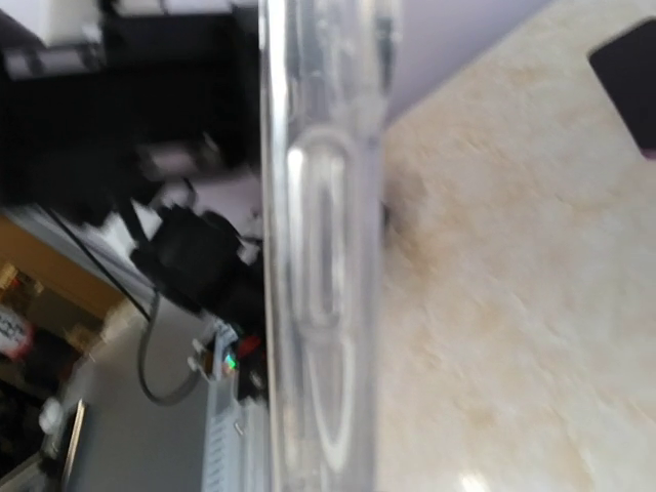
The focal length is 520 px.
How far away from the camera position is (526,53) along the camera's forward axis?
0.497 metres

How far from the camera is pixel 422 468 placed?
0.317m

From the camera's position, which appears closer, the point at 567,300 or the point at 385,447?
the point at 567,300

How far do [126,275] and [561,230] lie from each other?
0.634 meters

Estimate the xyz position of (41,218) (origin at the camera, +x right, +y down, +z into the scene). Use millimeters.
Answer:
(-396, -39, 682)

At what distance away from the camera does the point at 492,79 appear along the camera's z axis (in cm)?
51.2

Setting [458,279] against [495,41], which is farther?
[495,41]

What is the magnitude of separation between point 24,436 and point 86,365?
3.071m

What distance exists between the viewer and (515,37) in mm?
527

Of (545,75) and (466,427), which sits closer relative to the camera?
(466,427)

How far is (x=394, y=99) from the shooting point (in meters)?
0.624

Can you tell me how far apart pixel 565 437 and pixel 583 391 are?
0.093ft

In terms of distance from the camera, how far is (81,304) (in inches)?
65.02

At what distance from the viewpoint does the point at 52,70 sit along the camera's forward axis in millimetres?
168

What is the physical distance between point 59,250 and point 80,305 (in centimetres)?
105.1

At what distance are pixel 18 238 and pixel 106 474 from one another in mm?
1136

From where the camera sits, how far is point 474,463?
29.4 cm

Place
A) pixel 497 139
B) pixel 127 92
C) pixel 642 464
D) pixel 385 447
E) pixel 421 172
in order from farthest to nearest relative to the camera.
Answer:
pixel 421 172, pixel 497 139, pixel 385 447, pixel 642 464, pixel 127 92

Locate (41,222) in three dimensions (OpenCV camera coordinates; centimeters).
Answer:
(-39.8, -3.3, 68.5)

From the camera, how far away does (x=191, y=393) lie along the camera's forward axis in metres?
0.565

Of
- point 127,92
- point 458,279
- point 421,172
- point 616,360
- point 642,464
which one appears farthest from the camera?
point 421,172

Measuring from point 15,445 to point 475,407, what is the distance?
148.19 inches

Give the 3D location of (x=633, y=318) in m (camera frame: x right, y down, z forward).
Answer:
(0.180, 0.041, 0.274)
